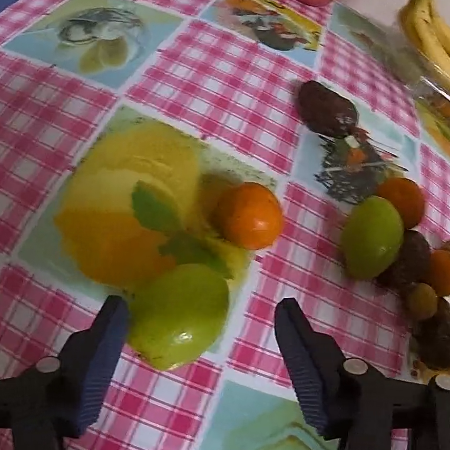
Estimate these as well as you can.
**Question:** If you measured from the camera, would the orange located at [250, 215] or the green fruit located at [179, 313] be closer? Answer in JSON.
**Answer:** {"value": "green fruit"}

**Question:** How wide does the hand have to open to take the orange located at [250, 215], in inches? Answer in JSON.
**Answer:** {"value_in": 1.3}

